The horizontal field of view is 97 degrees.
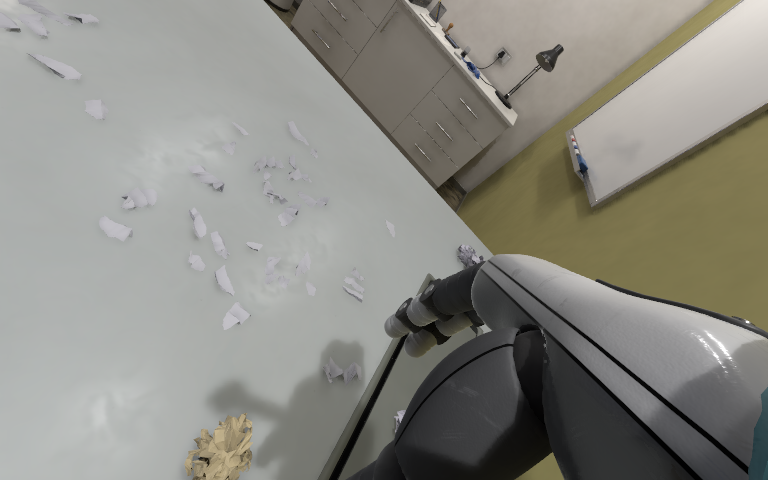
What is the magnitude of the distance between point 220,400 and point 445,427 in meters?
0.304

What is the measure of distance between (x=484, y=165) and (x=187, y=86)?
2.590 m

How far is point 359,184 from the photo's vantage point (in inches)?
25.61

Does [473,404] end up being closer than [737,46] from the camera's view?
Yes

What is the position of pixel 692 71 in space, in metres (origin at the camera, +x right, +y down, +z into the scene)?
(1.126, -0.615, 1.253)

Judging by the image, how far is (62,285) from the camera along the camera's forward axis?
11.20 inches

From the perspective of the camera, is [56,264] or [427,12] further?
[427,12]

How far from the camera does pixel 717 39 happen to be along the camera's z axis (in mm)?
1328

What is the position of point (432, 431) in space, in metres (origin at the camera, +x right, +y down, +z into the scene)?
(0.011, 0.045, 0.081)

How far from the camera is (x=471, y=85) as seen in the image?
2.178m

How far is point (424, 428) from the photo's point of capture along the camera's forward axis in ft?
0.270

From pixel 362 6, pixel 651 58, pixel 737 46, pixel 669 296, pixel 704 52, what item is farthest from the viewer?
pixel 362 6

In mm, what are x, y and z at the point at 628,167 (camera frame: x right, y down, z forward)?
(723, -214, 1015)

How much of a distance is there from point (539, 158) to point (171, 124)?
6.534ft

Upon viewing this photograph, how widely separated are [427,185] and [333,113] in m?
0.276

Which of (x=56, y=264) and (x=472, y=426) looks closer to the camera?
(x=472, y=426)

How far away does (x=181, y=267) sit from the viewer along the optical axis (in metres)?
0.355

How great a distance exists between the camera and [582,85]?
7.626 feet

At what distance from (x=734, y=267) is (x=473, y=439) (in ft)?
2.188

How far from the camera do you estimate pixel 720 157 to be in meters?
0.749

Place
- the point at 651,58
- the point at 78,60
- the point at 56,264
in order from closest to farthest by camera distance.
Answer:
the point at 56,264
the point at 78,60
the point at 651,58

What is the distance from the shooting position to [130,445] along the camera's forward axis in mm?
259

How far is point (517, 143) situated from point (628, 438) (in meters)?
2.878
